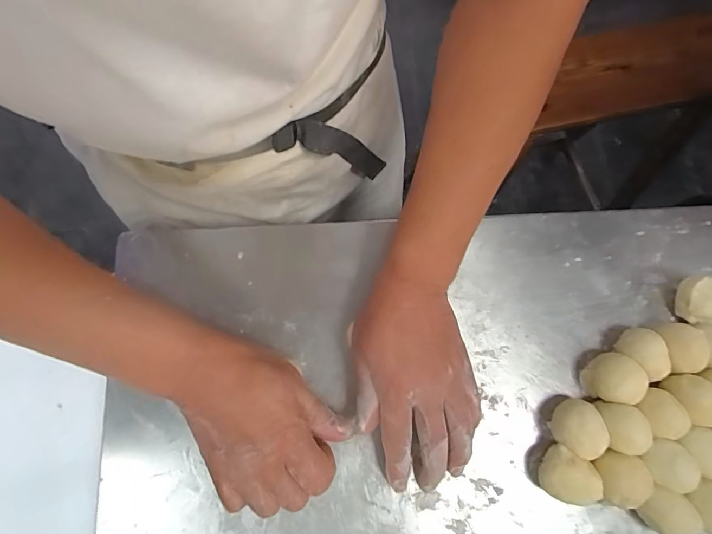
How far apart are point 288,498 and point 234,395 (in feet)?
0.27

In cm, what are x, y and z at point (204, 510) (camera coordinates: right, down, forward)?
(-12.0, 19.4, 33.7)

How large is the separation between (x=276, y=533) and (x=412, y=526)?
108 millimetres

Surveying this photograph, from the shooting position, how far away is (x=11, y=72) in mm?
198

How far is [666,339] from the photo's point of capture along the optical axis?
0.36 metres

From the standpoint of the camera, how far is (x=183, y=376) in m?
0.30

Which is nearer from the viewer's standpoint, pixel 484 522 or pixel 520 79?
pixel 520 79

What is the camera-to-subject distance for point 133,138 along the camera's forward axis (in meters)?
0.26

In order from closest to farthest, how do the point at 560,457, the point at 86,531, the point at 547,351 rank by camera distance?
1. the point at 560,457
2. the point at 547,351
3. the point at 86,531

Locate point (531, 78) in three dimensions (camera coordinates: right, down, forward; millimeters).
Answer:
(117, -125, 282)

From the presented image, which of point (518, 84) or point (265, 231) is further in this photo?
point (265, 231)

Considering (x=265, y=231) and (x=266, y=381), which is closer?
(x=266, y=381)

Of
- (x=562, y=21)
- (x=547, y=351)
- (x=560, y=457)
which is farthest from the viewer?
(x=547, y=351)

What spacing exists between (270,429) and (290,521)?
10.1 cm

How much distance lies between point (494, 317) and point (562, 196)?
42.63 inches

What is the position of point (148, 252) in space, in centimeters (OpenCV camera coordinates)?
(-19.0, -1.4, 38.9)

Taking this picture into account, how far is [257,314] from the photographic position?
0.38 meters

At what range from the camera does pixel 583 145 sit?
140.5 centimetres

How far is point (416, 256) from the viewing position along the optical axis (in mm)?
319

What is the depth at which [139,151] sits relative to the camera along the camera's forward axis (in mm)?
278

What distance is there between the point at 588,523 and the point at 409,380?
7.59 inches

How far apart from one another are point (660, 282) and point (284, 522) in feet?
1.30

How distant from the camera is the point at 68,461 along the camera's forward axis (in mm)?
699
